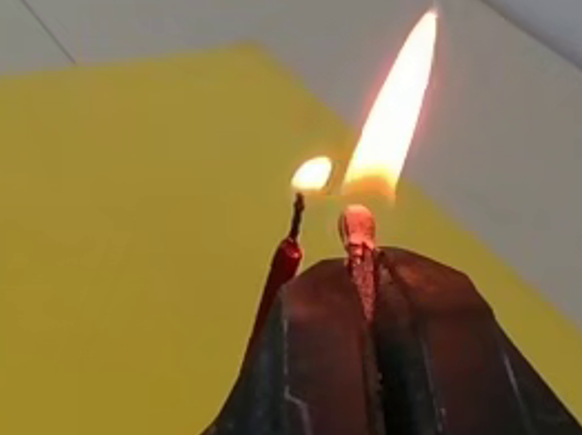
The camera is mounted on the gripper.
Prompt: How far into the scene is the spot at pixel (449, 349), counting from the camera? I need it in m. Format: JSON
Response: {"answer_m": 0.075}

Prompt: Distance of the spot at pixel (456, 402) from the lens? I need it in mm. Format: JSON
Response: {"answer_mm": 70}

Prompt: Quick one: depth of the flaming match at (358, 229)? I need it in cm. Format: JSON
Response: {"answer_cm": 10.7}

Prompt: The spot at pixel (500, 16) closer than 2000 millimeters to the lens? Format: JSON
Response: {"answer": true}

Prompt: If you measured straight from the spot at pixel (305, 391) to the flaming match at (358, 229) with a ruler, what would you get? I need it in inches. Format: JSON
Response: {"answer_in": 1.6}

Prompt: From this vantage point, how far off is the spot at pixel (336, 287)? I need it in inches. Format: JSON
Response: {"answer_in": 3.5}

